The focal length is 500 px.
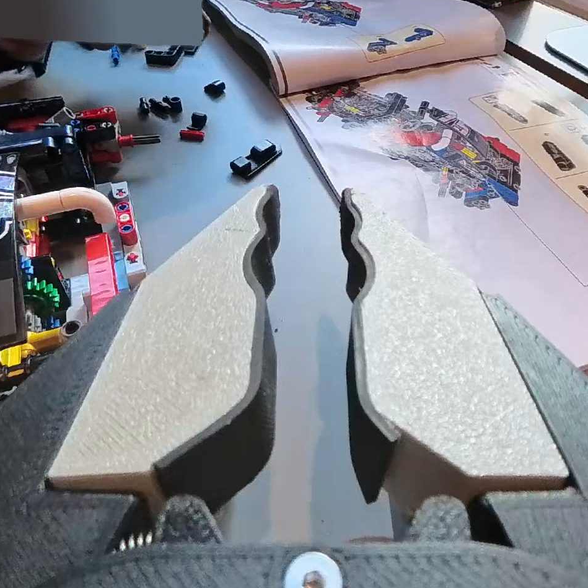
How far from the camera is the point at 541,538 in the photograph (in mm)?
60

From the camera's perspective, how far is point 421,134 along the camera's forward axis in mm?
304

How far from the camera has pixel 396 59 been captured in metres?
0.345

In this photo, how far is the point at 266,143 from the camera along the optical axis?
11.58 inches

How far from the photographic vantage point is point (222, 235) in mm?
112

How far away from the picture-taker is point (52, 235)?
249 mm

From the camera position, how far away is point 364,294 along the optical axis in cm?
9.8

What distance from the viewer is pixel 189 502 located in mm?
63

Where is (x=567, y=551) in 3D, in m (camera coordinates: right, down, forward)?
(0.031, 0.028, 0.059)

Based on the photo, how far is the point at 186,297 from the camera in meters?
0.095

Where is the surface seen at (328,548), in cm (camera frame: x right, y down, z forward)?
(0.4, 2.6, 5.6)
